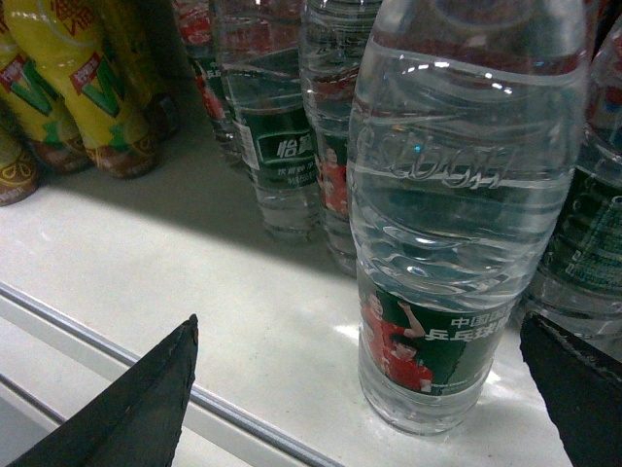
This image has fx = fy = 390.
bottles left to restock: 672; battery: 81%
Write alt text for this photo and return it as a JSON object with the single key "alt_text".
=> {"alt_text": "Gripper fingers in front of bottled drinks standing on a pale shelf"}
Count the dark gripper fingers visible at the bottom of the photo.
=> Two gripper fingers
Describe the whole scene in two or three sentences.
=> Clear plastic water bottles with green and red labels stand in rows on a pale shelf, with one bottle in front near the centre right. Some yellow bottles with green and red label designs are grouped at the upper left. Two dark gripper fingers reach in from the bottom corners.
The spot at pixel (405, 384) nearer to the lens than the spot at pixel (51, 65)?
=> Yep.
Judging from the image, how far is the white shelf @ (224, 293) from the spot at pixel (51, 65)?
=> 23.8cm or so.
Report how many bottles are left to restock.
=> 672 bottles
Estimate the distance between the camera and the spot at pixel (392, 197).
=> About 10.1cm.
